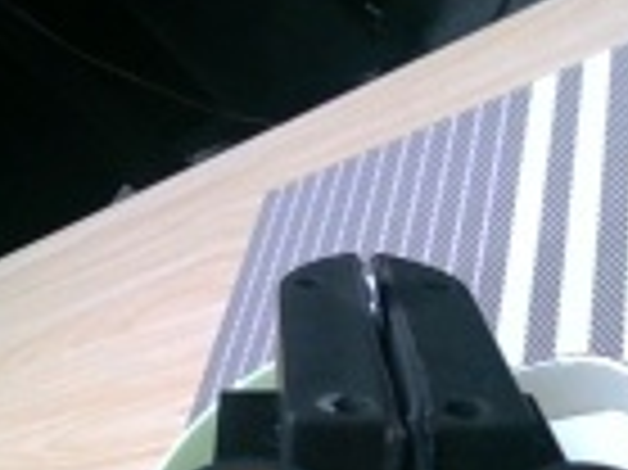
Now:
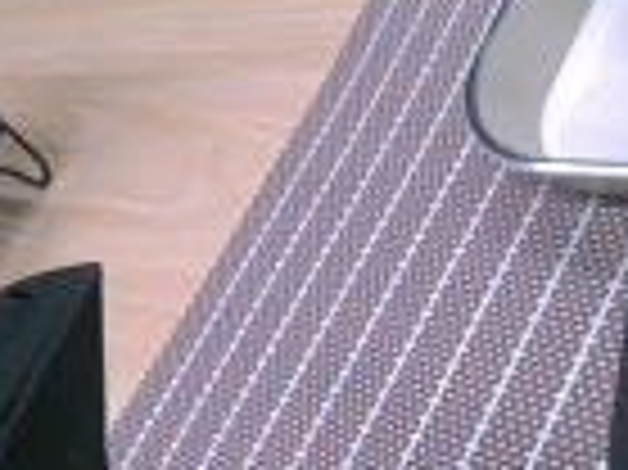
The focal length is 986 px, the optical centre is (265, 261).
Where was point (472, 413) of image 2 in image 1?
out of view
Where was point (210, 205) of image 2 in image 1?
out of view
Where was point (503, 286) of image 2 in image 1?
out of view
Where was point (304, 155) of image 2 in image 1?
out of view
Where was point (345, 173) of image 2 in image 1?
out of view
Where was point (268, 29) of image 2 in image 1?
out of view
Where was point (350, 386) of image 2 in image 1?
out of view
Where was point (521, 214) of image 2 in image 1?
out of view
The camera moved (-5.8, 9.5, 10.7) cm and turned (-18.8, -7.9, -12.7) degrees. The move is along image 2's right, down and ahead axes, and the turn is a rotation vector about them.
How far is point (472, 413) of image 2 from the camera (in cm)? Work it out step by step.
In image 1: out of view, so can't triangulate
Estimated depth: about 18.5 cm
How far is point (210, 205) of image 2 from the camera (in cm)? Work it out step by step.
In image 1: out of view, so can't triangulate
Estimated depth: about 28.2 cm
